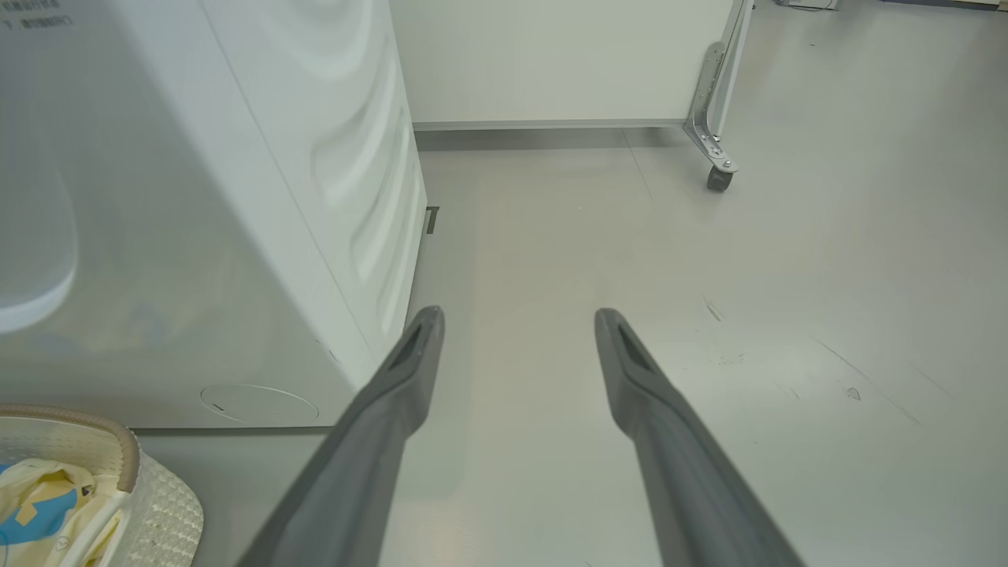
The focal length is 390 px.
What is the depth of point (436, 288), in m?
0.595
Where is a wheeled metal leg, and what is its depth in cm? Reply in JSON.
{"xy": [698, 120], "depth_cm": 82.9}
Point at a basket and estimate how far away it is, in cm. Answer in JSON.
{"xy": [75, 430], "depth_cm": 32.1}
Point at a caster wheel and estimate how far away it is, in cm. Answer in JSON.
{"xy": [719, 178], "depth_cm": 75.1}
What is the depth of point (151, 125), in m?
0.166
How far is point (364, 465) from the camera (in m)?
0.060
